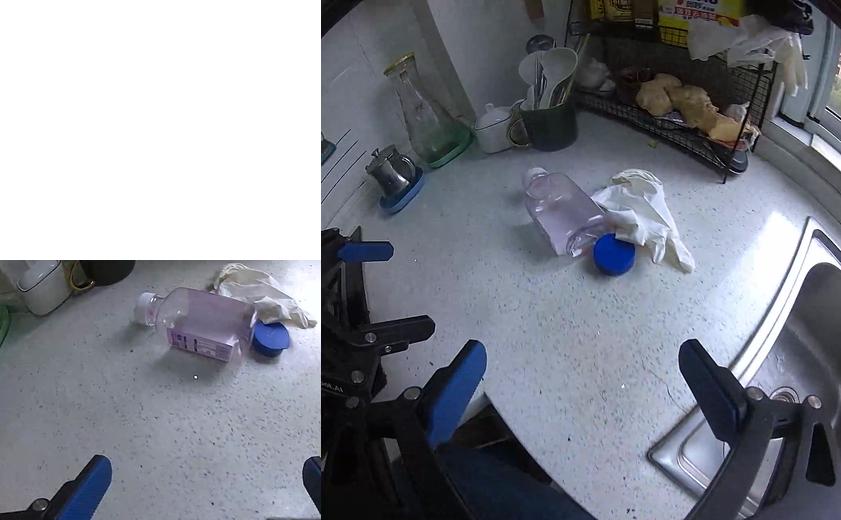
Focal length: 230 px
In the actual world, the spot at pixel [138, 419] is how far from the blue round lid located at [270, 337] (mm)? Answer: 192 millimeters.
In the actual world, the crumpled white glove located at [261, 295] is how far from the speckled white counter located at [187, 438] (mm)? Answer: 211 millimeters.
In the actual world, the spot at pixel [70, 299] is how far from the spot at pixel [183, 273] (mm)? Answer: 204 millimeters.
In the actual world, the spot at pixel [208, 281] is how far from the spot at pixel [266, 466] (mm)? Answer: 286 millimeters.
